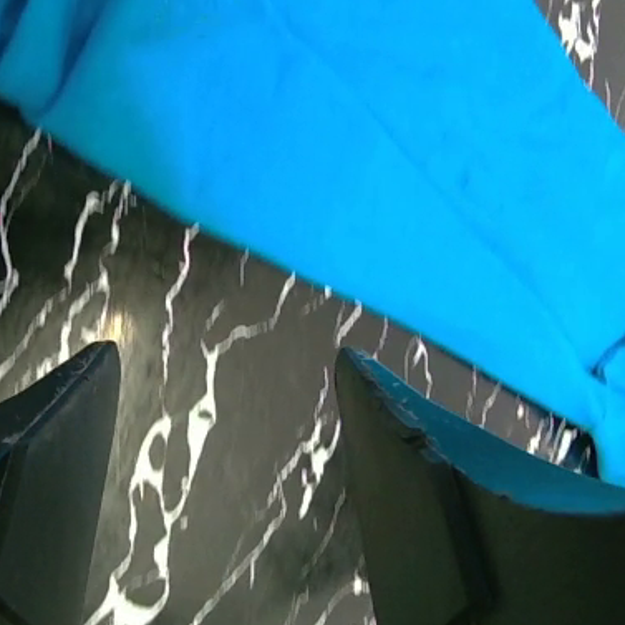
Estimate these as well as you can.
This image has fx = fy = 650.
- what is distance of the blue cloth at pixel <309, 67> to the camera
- Depth: 18.9 cm.
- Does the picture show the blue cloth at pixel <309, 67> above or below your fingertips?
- The blue cloth at pixel <309, 67> appears above the fingertips in the picture.
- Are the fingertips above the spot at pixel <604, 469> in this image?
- Yes.
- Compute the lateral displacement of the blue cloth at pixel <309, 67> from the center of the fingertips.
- Maybe 2.3 cm to the right.
